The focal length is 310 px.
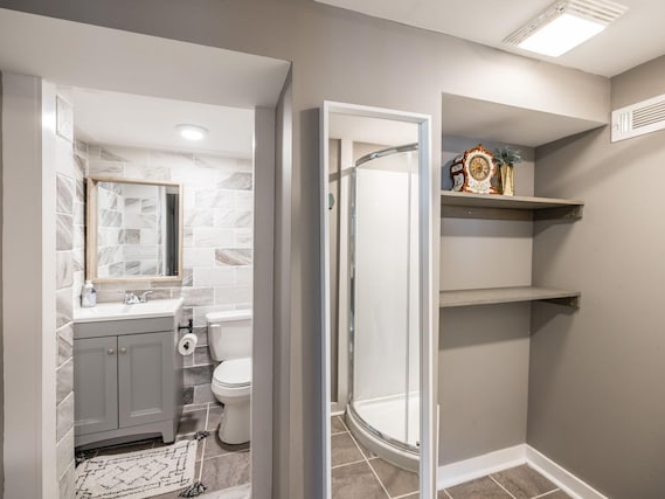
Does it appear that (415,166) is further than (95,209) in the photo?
No

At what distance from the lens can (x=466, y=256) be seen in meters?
1.81

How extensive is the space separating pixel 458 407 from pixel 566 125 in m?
1.66

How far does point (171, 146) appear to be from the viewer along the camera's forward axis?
2.41m

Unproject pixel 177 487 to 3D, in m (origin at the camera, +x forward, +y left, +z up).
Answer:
(1.78, 0.87, -1.34)

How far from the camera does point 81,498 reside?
5.57ft

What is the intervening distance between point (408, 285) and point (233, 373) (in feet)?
5.19

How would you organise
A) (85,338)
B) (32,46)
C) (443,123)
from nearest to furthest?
(32,46) < (443,123) < (85,338)

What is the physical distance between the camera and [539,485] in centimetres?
177

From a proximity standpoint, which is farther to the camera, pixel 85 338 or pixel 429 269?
pixel 85 338

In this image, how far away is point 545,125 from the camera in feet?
5.23

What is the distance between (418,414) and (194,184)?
2303mm

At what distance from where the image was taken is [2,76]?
47.2 inches

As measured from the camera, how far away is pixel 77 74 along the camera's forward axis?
119cm

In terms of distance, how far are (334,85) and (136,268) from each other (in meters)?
2.13

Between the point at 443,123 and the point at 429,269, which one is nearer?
the point at 429,269

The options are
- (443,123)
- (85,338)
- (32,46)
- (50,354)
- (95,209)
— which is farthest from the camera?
(95,209)

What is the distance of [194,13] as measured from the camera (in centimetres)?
100

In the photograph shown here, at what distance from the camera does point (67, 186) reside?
1.48 meters

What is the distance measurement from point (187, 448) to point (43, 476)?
98cm

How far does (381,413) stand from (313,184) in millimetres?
967

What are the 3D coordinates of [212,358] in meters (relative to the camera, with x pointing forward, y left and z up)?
(2.57, 0.97, -0.88)

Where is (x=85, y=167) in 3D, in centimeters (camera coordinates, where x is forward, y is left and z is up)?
(233, 179, 59)
